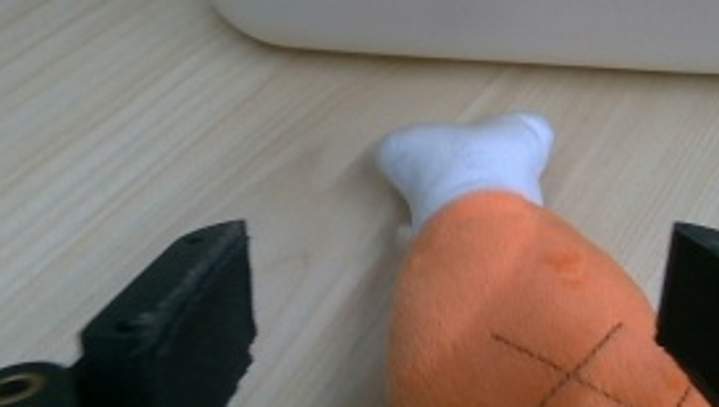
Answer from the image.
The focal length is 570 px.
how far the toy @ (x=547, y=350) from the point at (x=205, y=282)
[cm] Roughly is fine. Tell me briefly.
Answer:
The toy @ (x=547, y=350) and the point at (x=205, y=282) are 8 cm apart.
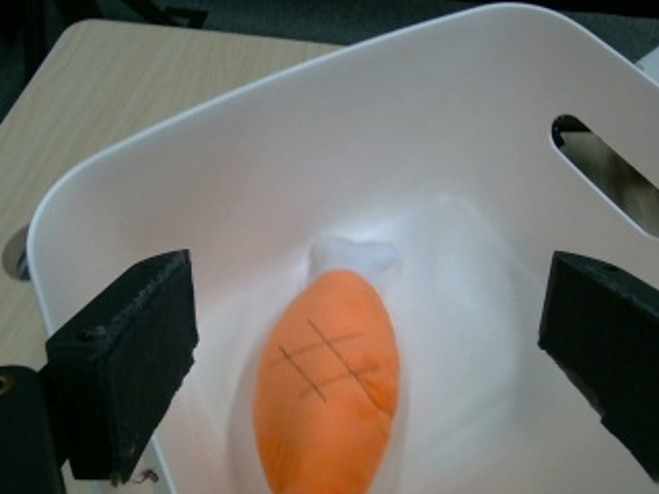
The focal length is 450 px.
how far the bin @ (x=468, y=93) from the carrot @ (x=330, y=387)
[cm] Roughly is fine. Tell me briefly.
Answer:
The bin @ (x=468, y=93) and the carrot @ (x=330, y=387) are 18 cm apart.
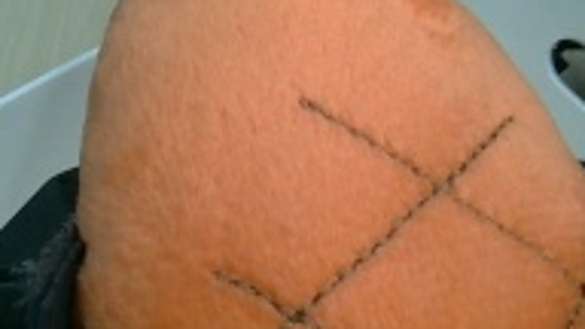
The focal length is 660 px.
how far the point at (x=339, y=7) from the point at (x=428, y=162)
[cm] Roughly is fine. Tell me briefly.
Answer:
The point at (x=339, y=7) and the point at (x=428, y=162) are 2 cm apart.
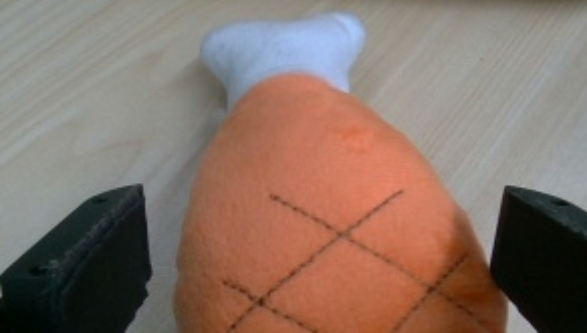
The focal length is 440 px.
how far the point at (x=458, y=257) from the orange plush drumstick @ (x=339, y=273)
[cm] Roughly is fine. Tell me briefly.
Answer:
The point at (x=458, y=257) and the orange plush drumstick @ (x=339, y=273) are 3 cm apart.
